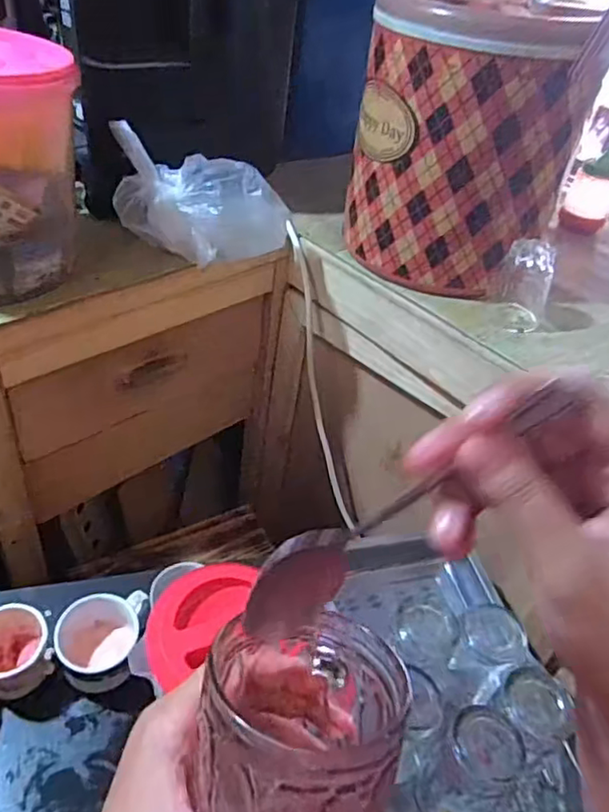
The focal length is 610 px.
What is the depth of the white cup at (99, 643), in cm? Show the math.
Edge pixels: (100, 593), (100, 693)
True size ≈ 11.0 cm
Size in pixels = 693 − 593 = 100 px
Depth = focal length × true size / size in pixels = 610 × 11.0 / 100 = 67.1 cm
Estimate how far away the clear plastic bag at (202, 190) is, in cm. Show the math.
Edge pixels: (119, 183), (286, 241)
True size ≈ 22.2 cm
Size in pixels = √((286 − 119)² + (241 − 183)²) = 177 px
Depth = focal length × true size / size in pixels = 610 × 22.2 / 177 = 76.5 cm
